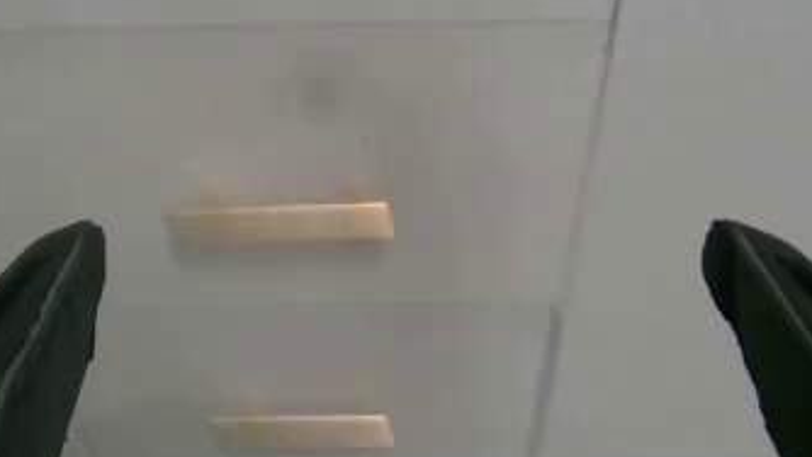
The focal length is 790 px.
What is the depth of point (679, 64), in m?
0.43
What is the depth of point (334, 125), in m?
0.46
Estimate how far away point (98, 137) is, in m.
0.47
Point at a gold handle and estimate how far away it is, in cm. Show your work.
Position in the image: (358, 222)
Opposite edges: (171, 228), (392, 221)
Span in pixels = sqrt((392 - 171)^2 + (228 - 221)^2) = 221 px
True span: about 14.2 cm
Depth = focal length * true span / span in pixels = 790 * 14.2 / 221 = 50.8 cm
